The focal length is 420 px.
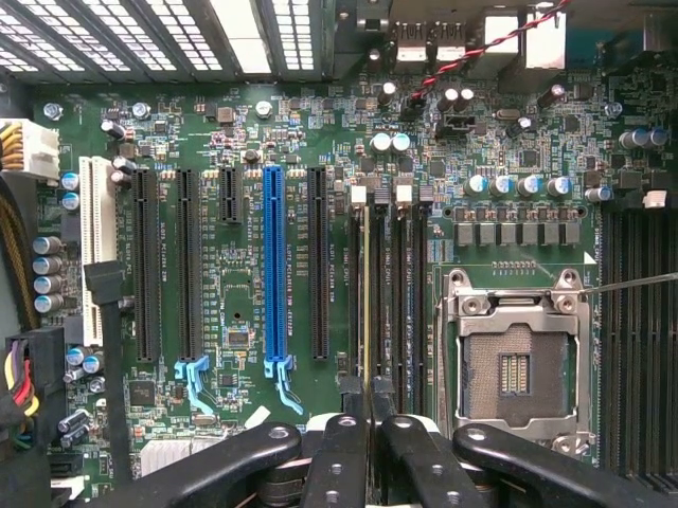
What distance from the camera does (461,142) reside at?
20.2cm

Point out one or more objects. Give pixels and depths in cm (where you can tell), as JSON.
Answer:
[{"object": "empty processor socket", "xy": [515, 361], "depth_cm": 20.2}, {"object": "ram", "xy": [368, 296]}]

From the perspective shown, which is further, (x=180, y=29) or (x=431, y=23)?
(x=431, y=23)

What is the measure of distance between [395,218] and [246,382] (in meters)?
0.107

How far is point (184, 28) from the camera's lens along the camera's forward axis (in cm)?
15.1

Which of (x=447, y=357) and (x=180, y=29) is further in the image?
(x=447, y=357)

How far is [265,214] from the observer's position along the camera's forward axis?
0.637 feet

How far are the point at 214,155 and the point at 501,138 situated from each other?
0.140 meters

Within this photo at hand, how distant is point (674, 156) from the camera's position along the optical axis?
8.08 inches

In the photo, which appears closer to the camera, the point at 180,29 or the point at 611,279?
the point at 180,29

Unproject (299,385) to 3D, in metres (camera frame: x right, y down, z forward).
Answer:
(-0.019, 0.062, 0.203)

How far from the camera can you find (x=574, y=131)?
0.666ft

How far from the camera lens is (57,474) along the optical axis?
19.9 cm

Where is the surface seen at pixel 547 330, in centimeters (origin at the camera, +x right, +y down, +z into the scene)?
(10.1, 3.5, 20.0)

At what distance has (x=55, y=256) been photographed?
0.198m

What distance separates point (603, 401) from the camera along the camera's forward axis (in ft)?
0.676

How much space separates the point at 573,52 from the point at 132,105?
21.3 centimetres

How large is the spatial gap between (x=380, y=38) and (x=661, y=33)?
0.122m
